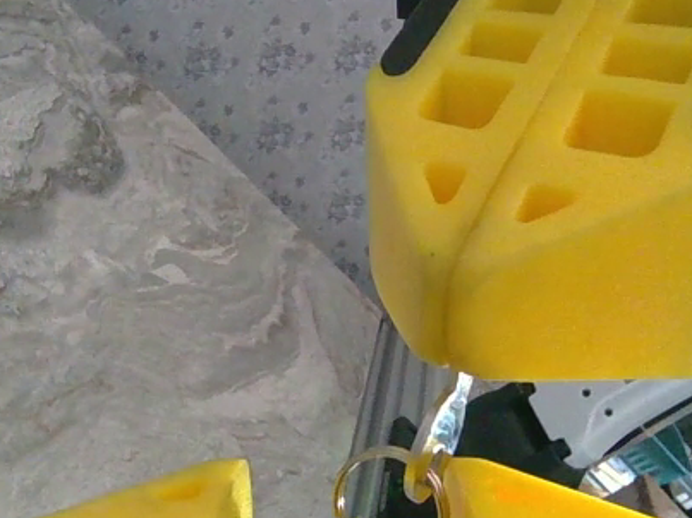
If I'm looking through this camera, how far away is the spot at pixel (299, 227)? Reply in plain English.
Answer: The camera is separated from the spot at pixel (299, 227) by 77.4 centimeters.
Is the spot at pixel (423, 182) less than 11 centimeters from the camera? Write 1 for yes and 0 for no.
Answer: 1
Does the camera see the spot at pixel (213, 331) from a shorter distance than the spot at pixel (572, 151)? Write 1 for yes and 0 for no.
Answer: 0
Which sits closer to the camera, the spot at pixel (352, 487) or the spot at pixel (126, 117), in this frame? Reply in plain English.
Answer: Out of the spot at pixel (352, 487) and the spot at pixel (126, 117), closest to the camera is the spot at pixel (352, 487).
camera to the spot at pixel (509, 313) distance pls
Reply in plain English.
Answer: In this image, the depth of the spot at pixel (509, 313) is roughly 6.3 centimeters.
